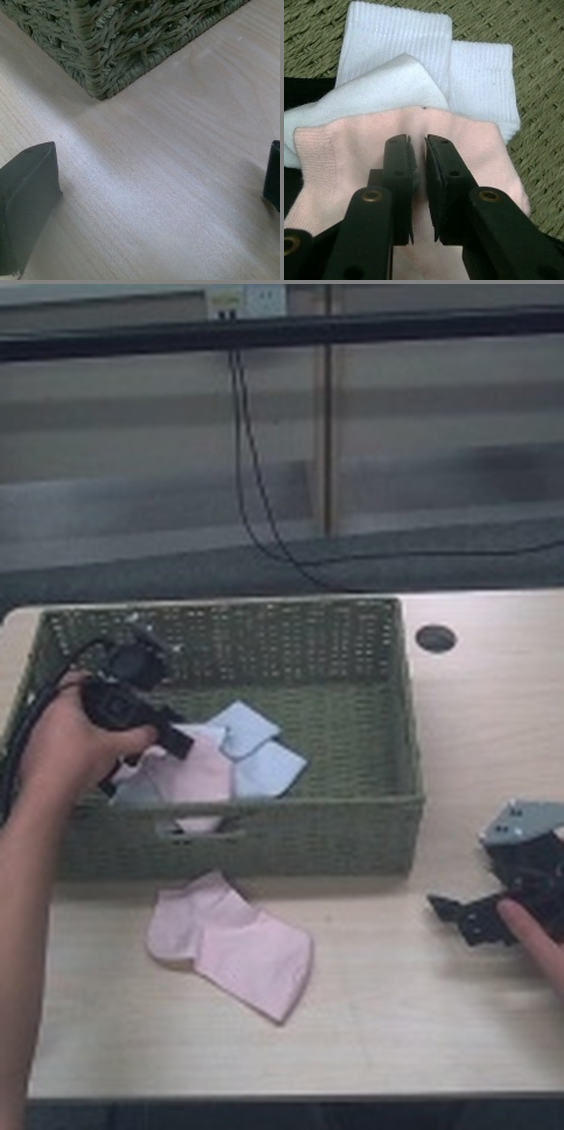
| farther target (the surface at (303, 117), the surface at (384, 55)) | the surface at (384, 55) |
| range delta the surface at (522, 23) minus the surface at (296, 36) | 5.4 cm |
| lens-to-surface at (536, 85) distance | 20.7 cm |
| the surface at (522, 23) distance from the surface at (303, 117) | 18.8 cm |
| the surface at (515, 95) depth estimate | 19.8 cm |
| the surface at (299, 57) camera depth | 15.7 cm |
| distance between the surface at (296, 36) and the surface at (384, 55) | 6.1 cm |
